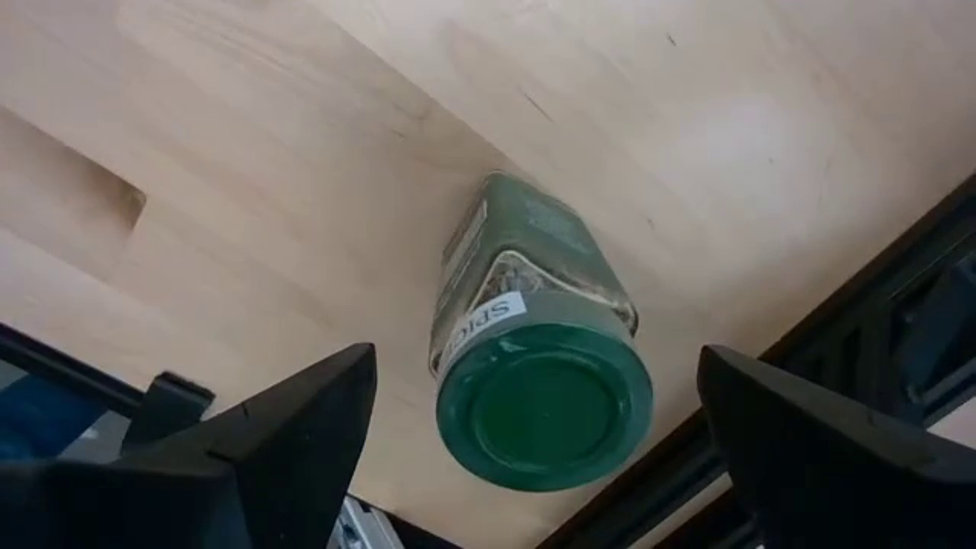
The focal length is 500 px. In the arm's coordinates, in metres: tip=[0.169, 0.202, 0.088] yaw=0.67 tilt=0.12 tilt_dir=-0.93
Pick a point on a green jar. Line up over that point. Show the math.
Green jar: pixel (534, 343)
Going straight down, the gripper lands at: (539, 362)
Gap right in the picture ~ -0.001 m
Gap up in the picture ~ 0.013 m
Picture right, in the arm's axes = (cos(yaw), sin(yaw)) = (cos(0.67), sin(0.67)) = (0.784, 0.621)
Picture up, in the arm's axes = (-sin(yaw), cos(yaw)) = (-0.621, 0.784)
Move = gap right * picture right + gap up * picture up = -0.001 * (0.784, 0.621) + 0.013 * (-0.621, 0.784) = (-0.009, 0.010) m
New position = tip + move = (0.169, 0.202) + (-0.009, 0.010) = (0.160, 0.212) m
Distance to move = sqrt((-0.009)**2 + 0.010**2) = 0.013 m
Lined up before moving (within 0.02 m)? 0.013 < 0.02, so yes
